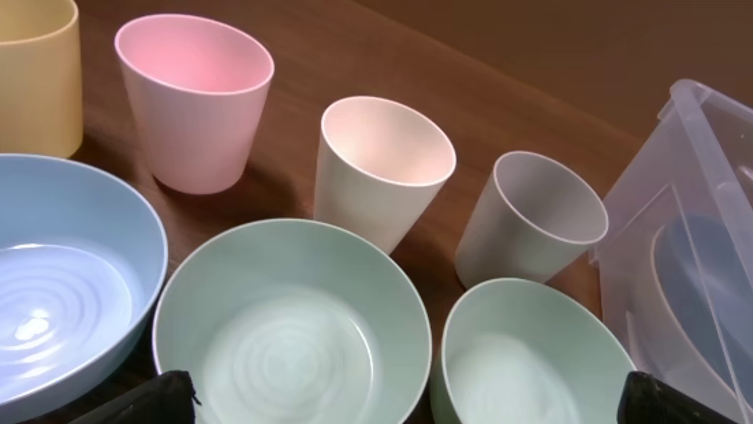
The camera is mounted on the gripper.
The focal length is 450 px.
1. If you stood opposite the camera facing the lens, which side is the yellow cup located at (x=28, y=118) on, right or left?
right
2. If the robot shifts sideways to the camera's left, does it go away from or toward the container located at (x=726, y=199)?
away from
